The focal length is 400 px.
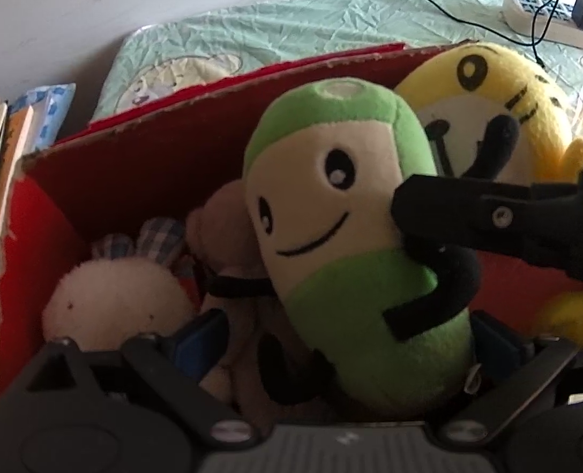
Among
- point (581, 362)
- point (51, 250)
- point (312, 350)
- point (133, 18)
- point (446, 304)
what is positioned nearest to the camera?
point (581, 362)

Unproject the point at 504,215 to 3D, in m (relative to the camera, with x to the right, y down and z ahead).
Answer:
(0.047, -0.004, 0.079)

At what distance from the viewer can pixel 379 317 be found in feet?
0.37

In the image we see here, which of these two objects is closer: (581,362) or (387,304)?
(581,362)

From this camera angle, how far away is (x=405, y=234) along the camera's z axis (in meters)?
0.11

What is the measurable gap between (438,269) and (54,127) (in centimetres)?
52.5

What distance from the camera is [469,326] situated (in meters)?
0.12

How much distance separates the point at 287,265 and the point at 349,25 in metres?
0.43

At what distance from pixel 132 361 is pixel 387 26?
1.608ft

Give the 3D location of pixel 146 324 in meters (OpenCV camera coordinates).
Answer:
(-0.062, 0.037, 0.159)

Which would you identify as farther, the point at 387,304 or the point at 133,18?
the point at 133,18

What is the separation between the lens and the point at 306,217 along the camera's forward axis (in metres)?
0.12

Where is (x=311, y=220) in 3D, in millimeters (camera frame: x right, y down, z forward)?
(6, -5, 123)

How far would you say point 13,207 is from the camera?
6.83 inches

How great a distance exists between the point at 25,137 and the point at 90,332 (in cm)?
41.0

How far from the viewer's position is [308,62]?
20.1cm

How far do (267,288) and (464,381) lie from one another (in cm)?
8.6

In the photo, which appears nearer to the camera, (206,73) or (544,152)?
(544,152)

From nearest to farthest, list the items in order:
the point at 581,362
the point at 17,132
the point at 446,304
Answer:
the point at 581,362
the point at 446,304
the point at 17,132

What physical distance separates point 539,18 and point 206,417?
1.851 ft

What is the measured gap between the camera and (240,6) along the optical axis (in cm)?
50.7

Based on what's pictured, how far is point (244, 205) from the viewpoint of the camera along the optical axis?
0.608ft

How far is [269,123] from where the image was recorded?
0.450 ft
